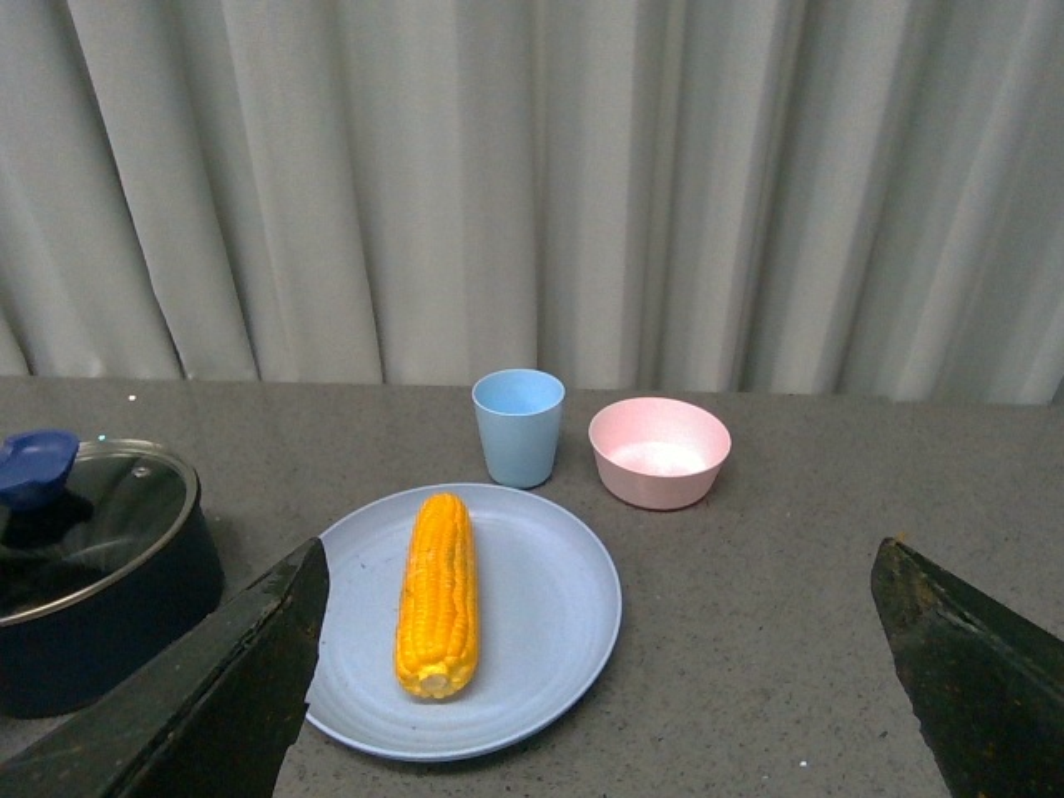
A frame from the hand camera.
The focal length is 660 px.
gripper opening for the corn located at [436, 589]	5 cm
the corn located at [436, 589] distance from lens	41 cm
